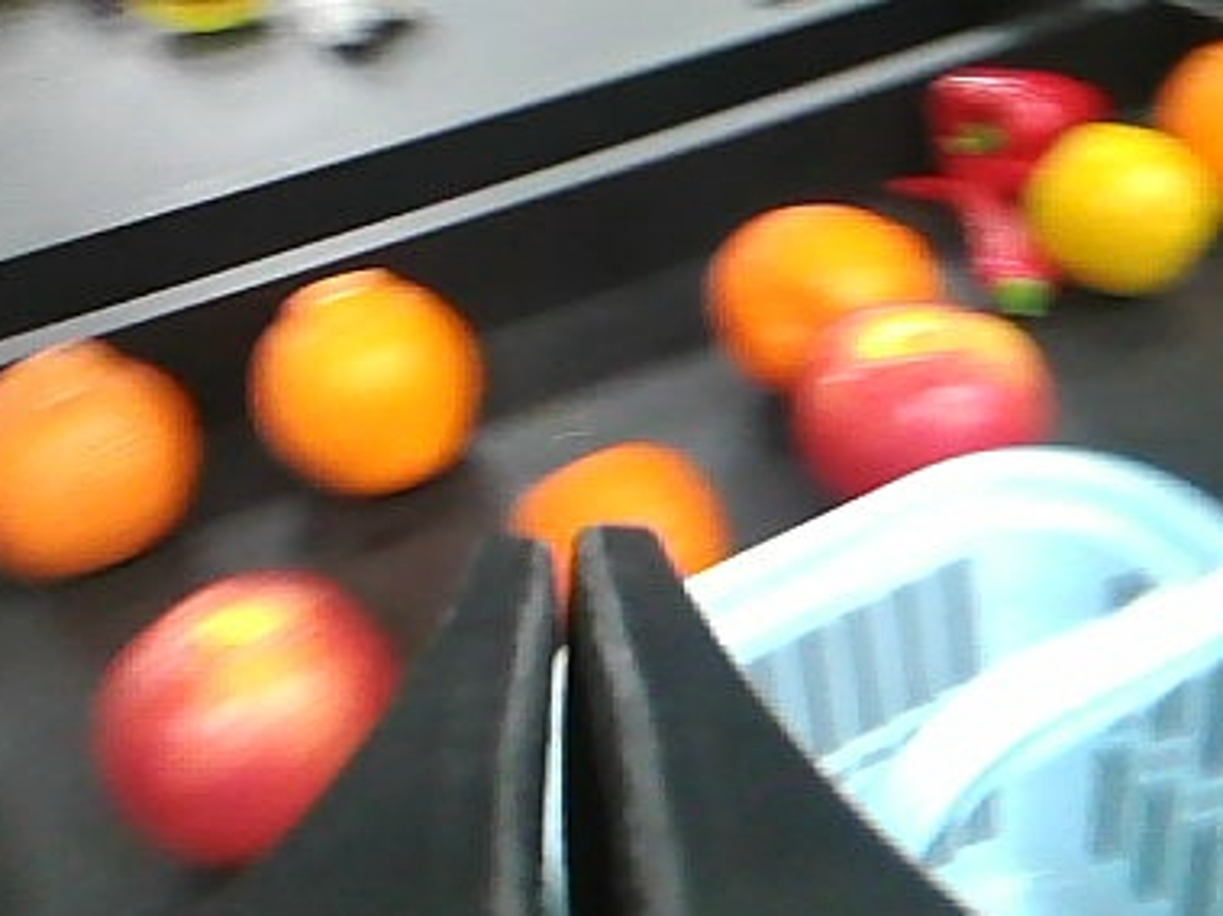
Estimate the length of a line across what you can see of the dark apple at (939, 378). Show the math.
Physical size ≈ 9.9 cm
Endpoints: (793, 422), (1037, 349)
Size in the image = √((1037 − 793)² + (422 − 349)²) = 255 px
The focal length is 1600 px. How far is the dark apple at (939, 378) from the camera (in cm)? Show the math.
Distance = focal length × physical size / size in the image = 1600 × 9.9 / 255 = 62.1 cm
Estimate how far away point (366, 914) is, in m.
0.071
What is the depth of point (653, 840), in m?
0.077
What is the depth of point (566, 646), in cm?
10.1
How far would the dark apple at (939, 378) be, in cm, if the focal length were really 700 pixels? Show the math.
Distance = focal length × physical size / size in the image = 700 × 9.9 / 255 = 27.2 cm
